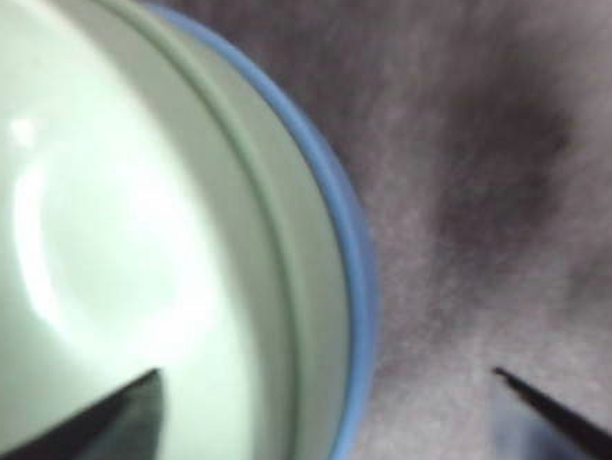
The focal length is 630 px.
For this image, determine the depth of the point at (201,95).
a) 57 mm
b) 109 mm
b
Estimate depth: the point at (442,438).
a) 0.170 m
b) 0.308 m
a
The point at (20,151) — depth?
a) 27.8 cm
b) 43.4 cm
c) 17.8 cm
c
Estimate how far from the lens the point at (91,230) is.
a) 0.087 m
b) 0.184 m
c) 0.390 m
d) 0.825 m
b
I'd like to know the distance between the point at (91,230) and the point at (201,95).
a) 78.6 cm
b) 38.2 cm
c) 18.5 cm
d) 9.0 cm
d
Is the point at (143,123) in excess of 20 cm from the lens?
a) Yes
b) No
b
